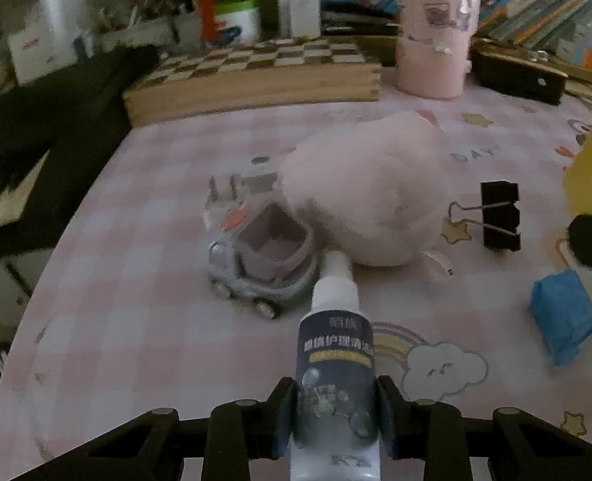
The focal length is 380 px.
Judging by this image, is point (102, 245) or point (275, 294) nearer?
point (275, 294)

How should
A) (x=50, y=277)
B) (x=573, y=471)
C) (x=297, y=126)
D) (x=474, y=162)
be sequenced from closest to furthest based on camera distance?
(x=573, y=471)
(x=50, y=277)
(x=474, y=162)
(x=297, y=126)

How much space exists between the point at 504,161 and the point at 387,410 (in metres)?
0.28

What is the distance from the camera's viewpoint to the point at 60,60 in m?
0.53

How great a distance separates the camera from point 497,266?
20.7cm

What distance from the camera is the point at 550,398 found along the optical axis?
142mm

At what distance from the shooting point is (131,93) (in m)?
0.38

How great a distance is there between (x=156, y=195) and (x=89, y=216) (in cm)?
6.2

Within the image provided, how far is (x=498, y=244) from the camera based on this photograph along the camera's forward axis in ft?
0.69

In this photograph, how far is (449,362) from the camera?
6.48 inches

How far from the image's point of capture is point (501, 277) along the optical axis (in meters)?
0.20

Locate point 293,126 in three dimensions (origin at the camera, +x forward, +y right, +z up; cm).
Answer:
(35.8, -0.4, 11.0)

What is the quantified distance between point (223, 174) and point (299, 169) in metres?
0.12

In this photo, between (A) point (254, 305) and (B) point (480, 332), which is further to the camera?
(A) point (254, 305)

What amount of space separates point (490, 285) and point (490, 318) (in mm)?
24

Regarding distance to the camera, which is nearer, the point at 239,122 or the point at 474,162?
the point at 474,162

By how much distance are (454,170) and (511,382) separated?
0.18 metres

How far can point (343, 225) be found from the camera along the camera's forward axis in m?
0.18

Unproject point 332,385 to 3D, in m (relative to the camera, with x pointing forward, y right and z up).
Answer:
(0.123, 0.012, -0.049)

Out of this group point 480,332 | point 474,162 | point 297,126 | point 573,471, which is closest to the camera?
point 573,471

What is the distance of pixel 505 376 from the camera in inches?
6.09

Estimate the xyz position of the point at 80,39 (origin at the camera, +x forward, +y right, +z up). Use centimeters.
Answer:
(54.9, -39.9, 37.8)

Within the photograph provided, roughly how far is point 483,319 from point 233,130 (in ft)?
0.93
